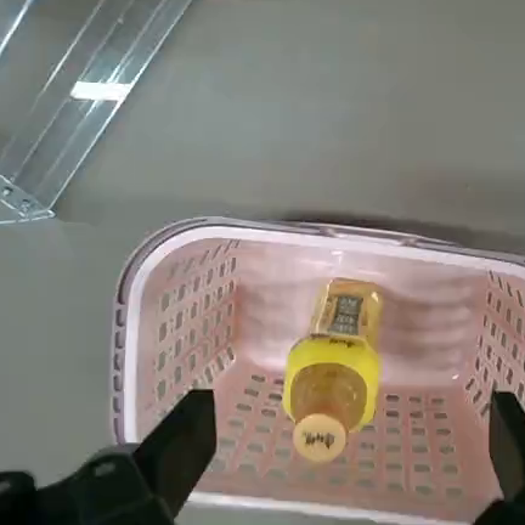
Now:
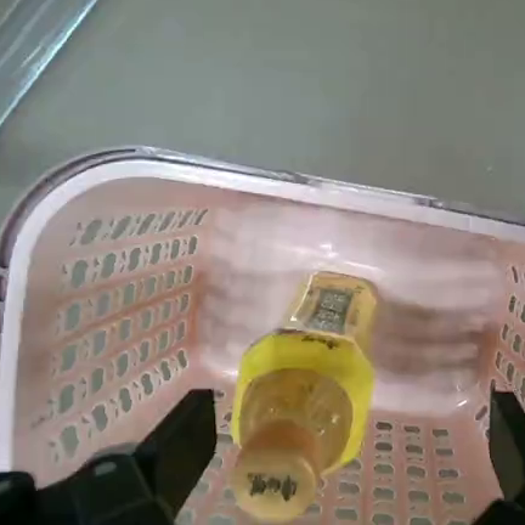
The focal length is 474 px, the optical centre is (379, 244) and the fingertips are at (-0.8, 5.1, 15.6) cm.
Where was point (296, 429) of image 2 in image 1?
[329, 404]
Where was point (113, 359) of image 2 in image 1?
[186, 358]
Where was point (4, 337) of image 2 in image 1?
[126, 350]
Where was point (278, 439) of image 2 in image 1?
[319, 410]
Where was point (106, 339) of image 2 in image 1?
[182, 345]
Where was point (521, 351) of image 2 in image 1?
[496, 336]
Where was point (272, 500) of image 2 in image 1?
[320, 448]
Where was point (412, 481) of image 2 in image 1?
[415, 438]
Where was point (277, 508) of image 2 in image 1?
[323, 453]
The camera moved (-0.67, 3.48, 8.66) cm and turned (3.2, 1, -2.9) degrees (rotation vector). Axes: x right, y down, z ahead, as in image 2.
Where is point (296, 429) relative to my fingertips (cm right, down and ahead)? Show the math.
Match in image 1: (329, 404)
Lens distortion: small
With the camera's turn undone = (329, 404) rotated by (-3.2, -1, 2.9) degrees = (311, 431)
Disparity in x = 311 − 296 = 15 px
Pixels from centre = 311 − 379 = -68 px
Depth = (focal length × move right − pixels from centre × move ahead) ÷ disparity = (474 × (-0.67) − (-68) × 8.66) ÷ 15 = (-317.58 − (-588.88)) ÷ 15 = 271.3 ÷ 15 = 18.1 cm
Right of the camera = (x − centre x) × depth ÷ focal length = (296 − 379) × 18.1 ÷ 474 = -3.2 cm
Down from the camera = (y − centre y) × depth ÷ focal length = (429 − 244) × 18.1 ÷ 474 = 7.1 cm
From the fingertips = (right, down, depth) − fingertips = (-3.2, 7.1, 18.1) − (-0.8, 5.1, 15.6) = (-2.4, 2.0, 2.5) cm
Between the fingers? no
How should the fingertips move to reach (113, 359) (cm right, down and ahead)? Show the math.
Match in image 1: (186, 358)
Lens distortion: small
With the camera's turn undone = (186, 358) rotated by (-3.2, -1, 2.9) degrees = (167, 377)
Disparity in x = 167 − 113 = 54 px
Pixels from centre = 167 − 379 = -212 px
Depth = (focal length × move right − pixels from centre × move ahead) ÷ disparity = (474 × (-0.67) − (-212) × 8.66) ÷ 54 = (-317.58 − (-1835.92)) ÷ 54 = 1518.34 ÷ 54 = 28.1 cm
Right of the camera ≈ -16.0 cm
Down from the camera ≈ 6.9 cm
From the fingertips = (right, down, depth) − fingertips = (-16.0, 6.9, 28.1) − (-0.8, 5.1, 15.6) = (-15.2, 1.8, 12.5) cm
Between the fingers? no
